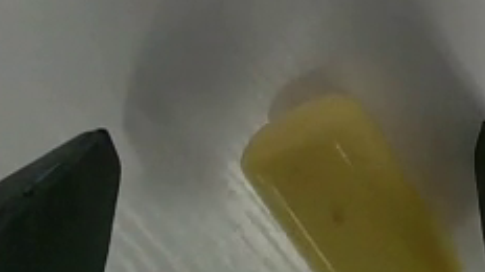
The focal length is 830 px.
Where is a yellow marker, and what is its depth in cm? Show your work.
Pixel: (322, 166)
Opposite edges: (297, 248), (405, 176)
Size in pixels = sqrt((405 - 297)**2 + (248 - 176)**2) = 130 px
Actual size ~ 2.3 cm
Depth = focal length * actual size / size in pixels = 830 * 2.3 / 130 = 14.7 cm
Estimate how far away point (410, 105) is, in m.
0.15
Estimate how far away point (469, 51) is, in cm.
14.9
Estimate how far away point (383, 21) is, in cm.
15.0
